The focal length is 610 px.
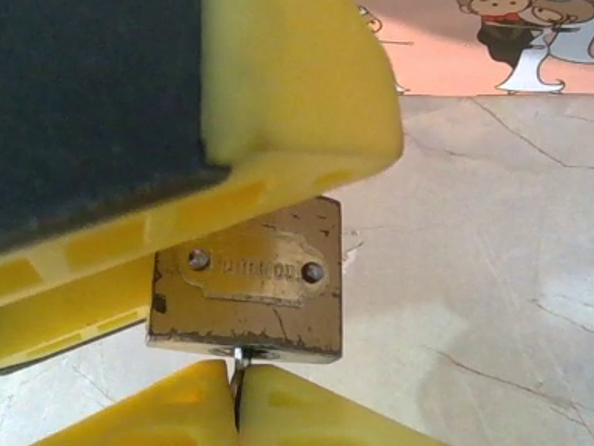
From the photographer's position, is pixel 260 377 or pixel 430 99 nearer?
pixel 260 377

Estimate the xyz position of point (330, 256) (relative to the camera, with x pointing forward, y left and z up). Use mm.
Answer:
(97, -5, -5)

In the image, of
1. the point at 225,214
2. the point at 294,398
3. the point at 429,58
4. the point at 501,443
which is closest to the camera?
the point at 225,214

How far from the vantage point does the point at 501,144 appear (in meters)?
0.149

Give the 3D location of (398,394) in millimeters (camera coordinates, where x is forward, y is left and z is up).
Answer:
(137, -21, -36)

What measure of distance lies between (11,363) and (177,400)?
40 millimetres

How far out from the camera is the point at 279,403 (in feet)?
0.266

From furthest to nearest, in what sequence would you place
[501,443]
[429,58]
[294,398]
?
[429,58] → [501,443] → [294,398]

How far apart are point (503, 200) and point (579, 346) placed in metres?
0.034

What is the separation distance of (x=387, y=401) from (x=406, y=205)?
0.152ft

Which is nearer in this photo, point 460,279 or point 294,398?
point 294,398

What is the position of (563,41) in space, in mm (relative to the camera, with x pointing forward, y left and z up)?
(128, -55, 38)

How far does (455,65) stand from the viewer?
14.6 cm

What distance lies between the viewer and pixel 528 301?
133mm

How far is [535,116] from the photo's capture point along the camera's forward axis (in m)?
0.148

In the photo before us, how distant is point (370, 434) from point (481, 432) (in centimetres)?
6.2

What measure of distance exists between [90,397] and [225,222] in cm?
13.5

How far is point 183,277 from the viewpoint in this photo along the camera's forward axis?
0.087m

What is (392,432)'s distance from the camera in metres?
0.074

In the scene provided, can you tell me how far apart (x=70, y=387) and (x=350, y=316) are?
0.291ft

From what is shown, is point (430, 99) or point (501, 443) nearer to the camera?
point (501, 443)

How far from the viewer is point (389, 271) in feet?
0.488

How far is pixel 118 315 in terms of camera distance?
9.8 centimetres
